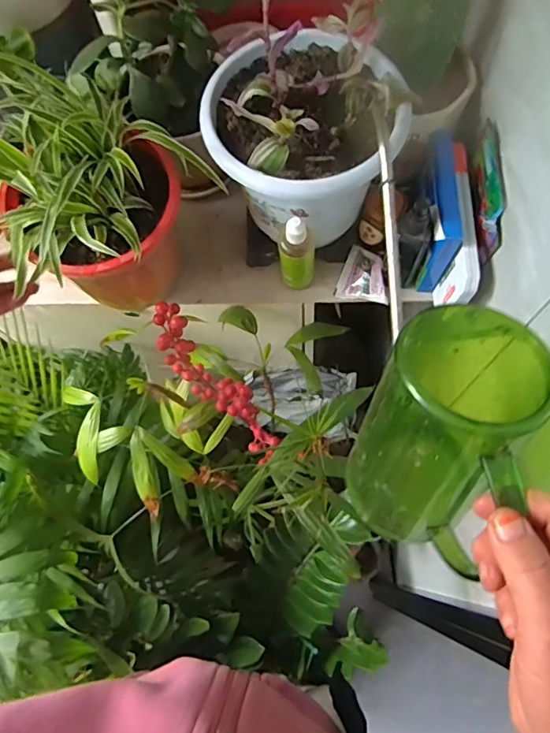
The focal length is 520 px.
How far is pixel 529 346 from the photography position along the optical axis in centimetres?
30.2

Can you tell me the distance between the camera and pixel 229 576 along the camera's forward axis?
0.855 meters

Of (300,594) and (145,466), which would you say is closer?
(145,466)

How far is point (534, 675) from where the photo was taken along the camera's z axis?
237 millimetres

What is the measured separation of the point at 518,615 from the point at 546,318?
9.71 inches

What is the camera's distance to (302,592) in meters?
0.872

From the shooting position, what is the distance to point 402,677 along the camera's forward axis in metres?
1.158

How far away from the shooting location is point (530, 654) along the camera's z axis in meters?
0.238

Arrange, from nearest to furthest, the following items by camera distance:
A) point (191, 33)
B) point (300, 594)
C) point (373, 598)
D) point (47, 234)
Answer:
point (47, 234) → point (191, 33) → point (300, 594) → point (373, 598)

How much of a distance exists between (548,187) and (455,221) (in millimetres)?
105

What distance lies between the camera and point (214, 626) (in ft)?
2.586

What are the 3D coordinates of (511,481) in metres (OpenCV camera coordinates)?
(0.129, 0.063, 0.283)

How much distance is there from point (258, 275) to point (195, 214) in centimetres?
10.7

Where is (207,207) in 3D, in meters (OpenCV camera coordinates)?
(-0.082, -0.193, 0.632)

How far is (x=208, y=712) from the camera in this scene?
0.258 m

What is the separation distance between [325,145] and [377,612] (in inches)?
44.10

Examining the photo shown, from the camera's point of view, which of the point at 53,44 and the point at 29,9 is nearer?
the point at 29,9

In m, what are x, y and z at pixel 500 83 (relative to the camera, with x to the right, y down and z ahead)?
(0.212, -0.265, 0.488)

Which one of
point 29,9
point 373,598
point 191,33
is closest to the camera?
point 191,33

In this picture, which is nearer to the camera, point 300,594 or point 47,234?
point 47,234

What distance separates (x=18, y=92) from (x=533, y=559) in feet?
1.676

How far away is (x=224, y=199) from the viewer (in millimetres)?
633

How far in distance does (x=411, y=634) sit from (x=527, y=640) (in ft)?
3.518
